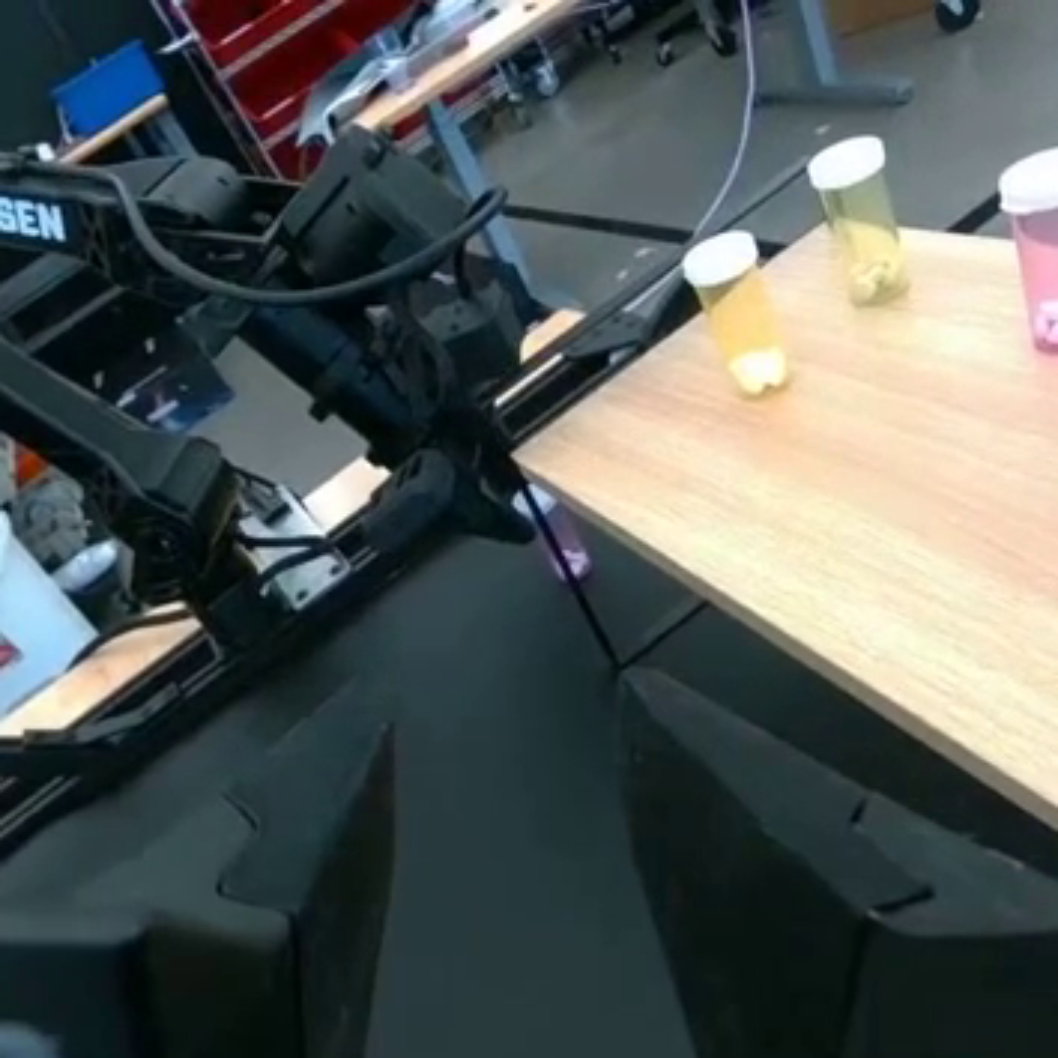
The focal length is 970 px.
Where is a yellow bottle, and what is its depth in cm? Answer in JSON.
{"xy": [721, 264], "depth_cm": 36.8}
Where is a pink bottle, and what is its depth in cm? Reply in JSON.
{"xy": [1053, 180], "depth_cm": 28.9}
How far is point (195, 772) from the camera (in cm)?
62.3
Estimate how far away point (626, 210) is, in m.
3.146
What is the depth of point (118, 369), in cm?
365.6
